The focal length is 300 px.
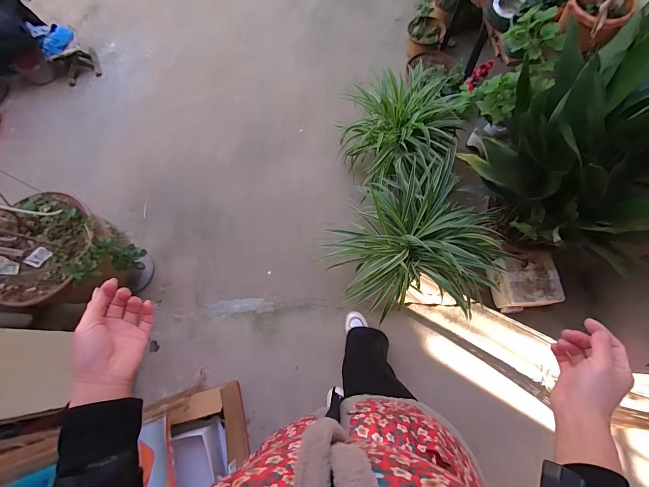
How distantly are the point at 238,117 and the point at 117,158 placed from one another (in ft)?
2.465

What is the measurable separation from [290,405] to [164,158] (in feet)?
4.822

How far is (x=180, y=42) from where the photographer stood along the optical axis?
186.8 cm

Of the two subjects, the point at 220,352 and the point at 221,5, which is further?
the point at 221,5

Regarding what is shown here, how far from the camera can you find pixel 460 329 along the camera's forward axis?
1.331 m

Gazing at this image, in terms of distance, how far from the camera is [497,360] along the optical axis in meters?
1.262

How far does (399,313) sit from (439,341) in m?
0.203

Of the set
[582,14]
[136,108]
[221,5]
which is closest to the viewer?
[582,14]

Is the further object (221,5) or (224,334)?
(221,5)

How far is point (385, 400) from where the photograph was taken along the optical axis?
49.9 centimetres

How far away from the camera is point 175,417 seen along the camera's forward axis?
1.019m

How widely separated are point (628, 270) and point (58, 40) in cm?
294.4

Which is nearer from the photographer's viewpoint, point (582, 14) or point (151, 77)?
point (582, 14)

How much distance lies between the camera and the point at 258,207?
5.192ft

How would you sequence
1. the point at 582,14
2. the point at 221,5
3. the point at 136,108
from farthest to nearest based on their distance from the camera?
the point at 221,5 > the point at 136,108 > the point at 582,14

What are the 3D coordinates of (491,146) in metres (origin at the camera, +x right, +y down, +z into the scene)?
(0.468, -0.272, 0.829)

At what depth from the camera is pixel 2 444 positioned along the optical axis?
0.659 m

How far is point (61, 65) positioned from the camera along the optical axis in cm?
189.4

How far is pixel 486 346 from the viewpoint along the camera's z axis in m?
1.292

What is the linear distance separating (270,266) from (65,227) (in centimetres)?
81.2

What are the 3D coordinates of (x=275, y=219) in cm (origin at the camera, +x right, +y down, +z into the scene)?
(-25.7, -12.9, 156.6)

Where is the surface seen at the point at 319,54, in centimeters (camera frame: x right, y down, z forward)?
(-3.4, -118.4, 185.9)

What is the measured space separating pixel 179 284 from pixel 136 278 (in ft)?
0.631
